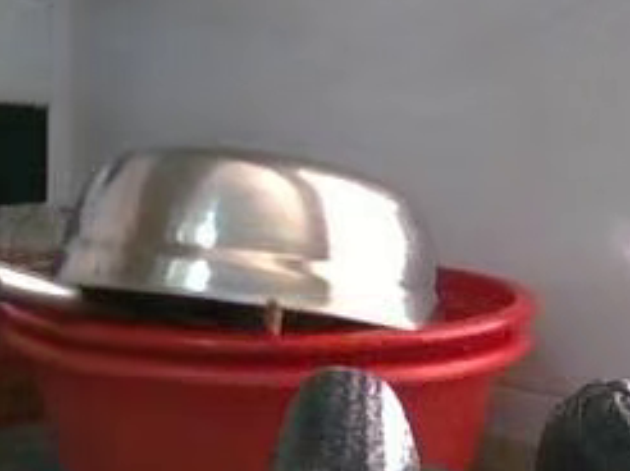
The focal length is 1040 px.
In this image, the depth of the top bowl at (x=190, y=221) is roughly 49.3 cm.
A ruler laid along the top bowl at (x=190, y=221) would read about 17.7 cm.
